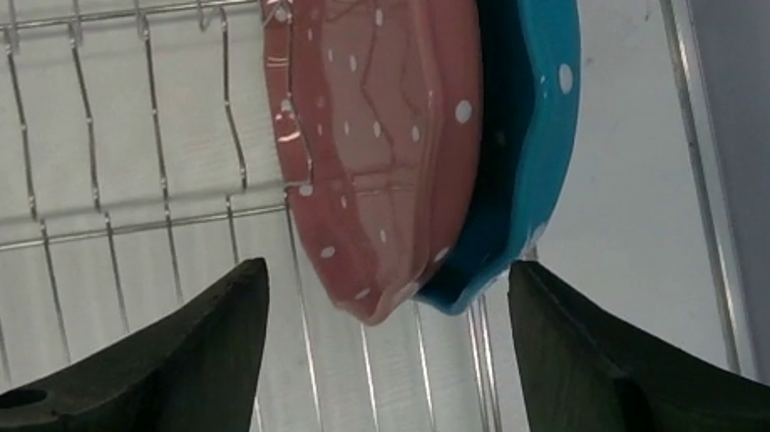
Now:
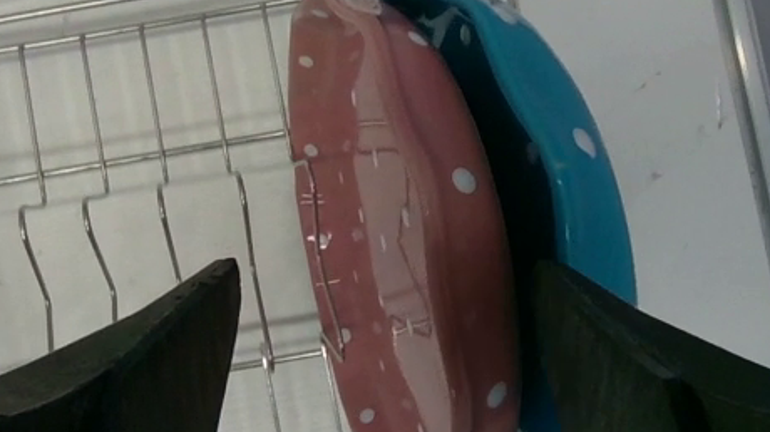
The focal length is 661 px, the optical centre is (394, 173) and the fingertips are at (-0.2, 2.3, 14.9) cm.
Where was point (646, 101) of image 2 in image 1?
out of view
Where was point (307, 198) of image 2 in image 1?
[274, 61]
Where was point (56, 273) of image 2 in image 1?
[32, 125]
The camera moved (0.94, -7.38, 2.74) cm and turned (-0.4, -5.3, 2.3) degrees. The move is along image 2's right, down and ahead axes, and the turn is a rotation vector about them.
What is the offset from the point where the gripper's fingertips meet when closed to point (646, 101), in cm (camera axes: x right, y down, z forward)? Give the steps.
In image 1: out of view, so can't triangulate
Depth ≈ 34.0 cm
Right of the camera = (x - centre x) · depth / focal length = (646 - 394) · 34.0 / 661 = 13.0 cm
Down from the camera = (y - centre y) · depth / focal length = (101 - 173) · 34.0 / 661 = -3.7 cm
Offset = (right, down, depth) - fingertips = (13.0, -3.7, 34.0) - (-0.2, 2.3, 14.9) = (13.2, -6.0, 19.1) cm
Between the fingers? no
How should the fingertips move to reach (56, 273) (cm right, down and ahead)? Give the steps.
In image 1: (32, 125)
Lens distortion: small
Without the rotation = (32, 125) rotated by (0.4, 5.3, -2.3) degrees = (106, 135)
Parallax in y = 135 - 273 = -138 px
Pixels from centre = 135 - 173 = -38 px
Depth = (focal length · move down - pixels from centre · move ahead) / parallax = (661 · (-7.38) - (-38) · 2.74) / (-138) = (-4878.18 - (-104.12)) / (-138) = -4774.06 / (-138) = 34.6 cm
Right of the camera ≈ -17.9 cm
Down from the camera ≈ 5.3 cm
Offset = (right, down, depth) - fingertips = (-17.9, 5.3, 34.6) - (-0.2, 2.3, 14.9) = (-17.7, 3.0, 19.7) cm
Between the fingers? no
